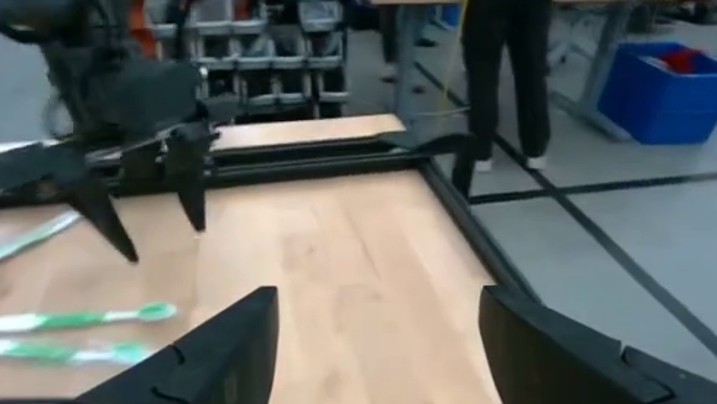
In terms of distance from the camera, by what margin does point (599, 270) exceed point (335, 335) in m? -> 1.37 m.
Need the closer of point (237, 166) and point (404, 28) to the camera. -> Point (237, 166).
What is the depth value of point (609, 16) in m? -> 2.70 m.
If I drew a straight line from point (599, 270) to point (335, 335), how long would it be in m? -> 1.65 m.
Report the depth value at point (669, 215). (in m) -> 2.12 m.
